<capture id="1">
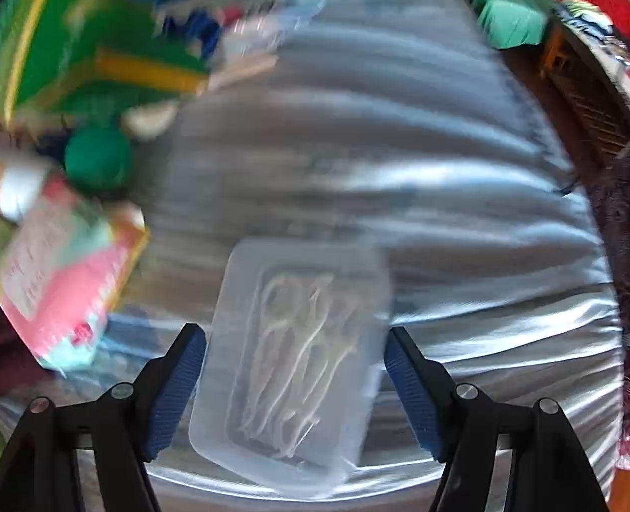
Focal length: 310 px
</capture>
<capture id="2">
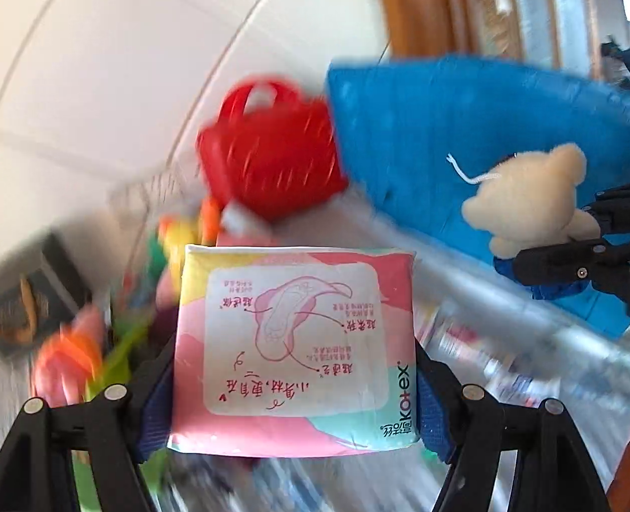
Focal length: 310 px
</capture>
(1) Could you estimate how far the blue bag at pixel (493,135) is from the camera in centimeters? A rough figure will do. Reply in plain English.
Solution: Close to 28 cm.
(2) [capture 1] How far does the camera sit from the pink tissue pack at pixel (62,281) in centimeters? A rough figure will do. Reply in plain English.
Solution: The camera is 11 cm from the pink tissue pack at pixel (62,281).
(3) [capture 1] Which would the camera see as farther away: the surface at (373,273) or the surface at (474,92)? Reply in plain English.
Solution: That's the surface at (474,92).
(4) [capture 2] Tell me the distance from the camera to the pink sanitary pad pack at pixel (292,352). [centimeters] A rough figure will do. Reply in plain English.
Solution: That's 10 cm.
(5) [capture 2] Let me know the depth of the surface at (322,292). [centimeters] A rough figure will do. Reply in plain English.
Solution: Roughly 11 cm from the viewpoint.
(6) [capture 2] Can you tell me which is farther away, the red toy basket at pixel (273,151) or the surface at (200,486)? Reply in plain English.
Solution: I'd go with the red toy basket at pixel (273,151).
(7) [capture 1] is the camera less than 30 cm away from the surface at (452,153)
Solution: Yes
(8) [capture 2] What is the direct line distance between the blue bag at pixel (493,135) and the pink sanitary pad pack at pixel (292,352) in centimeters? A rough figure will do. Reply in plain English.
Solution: Roughly 32 cm.
